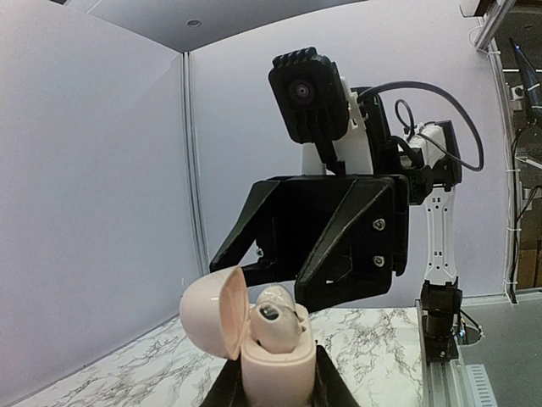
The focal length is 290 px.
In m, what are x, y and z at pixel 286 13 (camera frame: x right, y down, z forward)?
(0.079, -1.497, 1.849)

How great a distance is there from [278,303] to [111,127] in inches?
31.98

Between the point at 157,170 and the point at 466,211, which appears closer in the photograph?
the point at 466,211

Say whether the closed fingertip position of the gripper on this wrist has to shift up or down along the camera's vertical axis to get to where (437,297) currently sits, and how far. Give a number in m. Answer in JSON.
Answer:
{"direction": "down", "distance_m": 0.123}

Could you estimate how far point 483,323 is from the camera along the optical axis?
525 mm

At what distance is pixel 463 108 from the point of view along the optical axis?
0.628 meters

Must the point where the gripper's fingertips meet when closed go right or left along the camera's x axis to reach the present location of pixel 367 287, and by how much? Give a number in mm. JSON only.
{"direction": "right", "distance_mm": 49}

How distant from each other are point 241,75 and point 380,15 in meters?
0.496

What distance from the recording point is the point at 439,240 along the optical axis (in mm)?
483

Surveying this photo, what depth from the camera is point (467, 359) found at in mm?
423

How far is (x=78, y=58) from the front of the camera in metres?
0.565

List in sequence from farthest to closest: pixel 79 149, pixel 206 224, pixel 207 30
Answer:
1. pixel 207 30
2. pixel 206 224
3. pixel 79 149

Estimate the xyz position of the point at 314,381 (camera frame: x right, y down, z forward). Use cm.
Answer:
(1.2, 5.2, 7.5)

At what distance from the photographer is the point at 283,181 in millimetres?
183

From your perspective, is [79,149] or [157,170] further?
[157,170]

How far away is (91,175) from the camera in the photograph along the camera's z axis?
24.82 inches

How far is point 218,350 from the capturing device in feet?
0.228

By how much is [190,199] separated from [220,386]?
0.986 m

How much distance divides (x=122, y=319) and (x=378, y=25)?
1.117 meters

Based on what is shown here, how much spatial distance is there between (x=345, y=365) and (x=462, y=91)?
74.4 cm

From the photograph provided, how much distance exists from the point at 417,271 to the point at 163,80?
3.384 feet

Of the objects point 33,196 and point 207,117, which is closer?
point 33,196

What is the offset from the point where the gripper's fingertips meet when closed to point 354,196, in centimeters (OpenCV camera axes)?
(4.0, -6.0, 5.2)

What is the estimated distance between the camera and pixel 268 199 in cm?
16.9

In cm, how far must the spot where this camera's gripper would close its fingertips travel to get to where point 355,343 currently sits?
57.3

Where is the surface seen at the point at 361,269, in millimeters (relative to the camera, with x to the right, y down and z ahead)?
(48, 34, 155)

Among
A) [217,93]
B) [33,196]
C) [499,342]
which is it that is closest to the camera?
[499,342]
